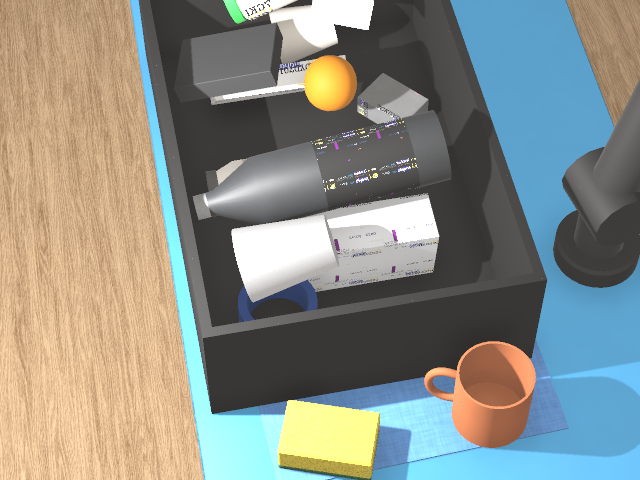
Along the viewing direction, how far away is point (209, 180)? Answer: 2.06 metres
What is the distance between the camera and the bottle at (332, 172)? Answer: 1.88 metres
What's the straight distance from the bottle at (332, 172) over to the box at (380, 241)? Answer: 0.11 metres
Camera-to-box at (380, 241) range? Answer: 1.93 metres
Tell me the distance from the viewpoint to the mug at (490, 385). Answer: 1.92 metres
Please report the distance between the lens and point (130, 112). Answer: 3.00 metres
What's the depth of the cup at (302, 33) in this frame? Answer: 2.11 metres
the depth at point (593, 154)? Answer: 1.93 metres
